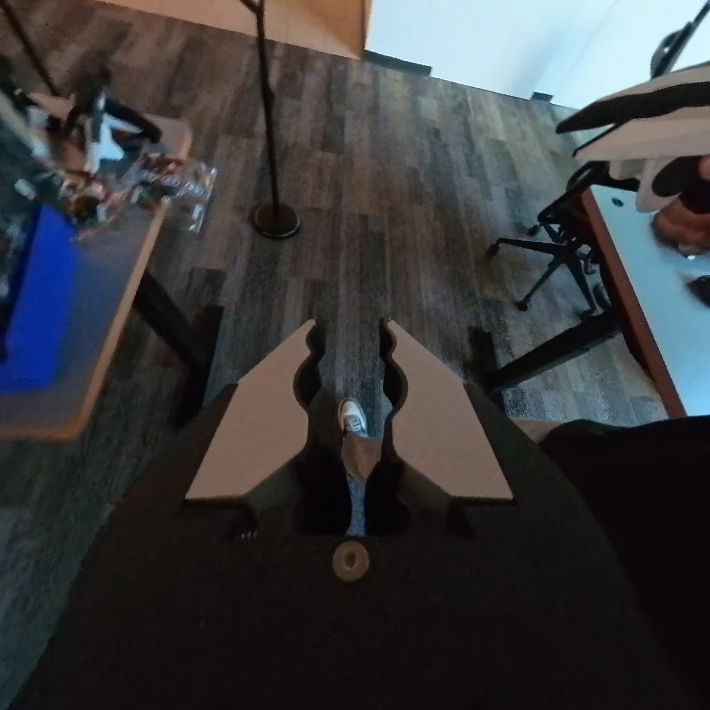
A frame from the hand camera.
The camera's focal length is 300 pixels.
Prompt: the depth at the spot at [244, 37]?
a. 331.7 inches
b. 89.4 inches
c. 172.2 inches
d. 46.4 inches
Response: b

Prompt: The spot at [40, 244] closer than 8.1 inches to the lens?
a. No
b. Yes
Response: a

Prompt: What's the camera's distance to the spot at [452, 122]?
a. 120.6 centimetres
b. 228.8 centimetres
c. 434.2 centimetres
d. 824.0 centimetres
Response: b

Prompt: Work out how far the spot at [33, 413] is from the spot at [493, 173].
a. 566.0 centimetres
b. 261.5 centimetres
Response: b

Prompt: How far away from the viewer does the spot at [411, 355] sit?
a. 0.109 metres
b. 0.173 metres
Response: a

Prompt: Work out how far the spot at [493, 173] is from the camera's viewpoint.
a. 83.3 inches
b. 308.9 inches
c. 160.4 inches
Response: a

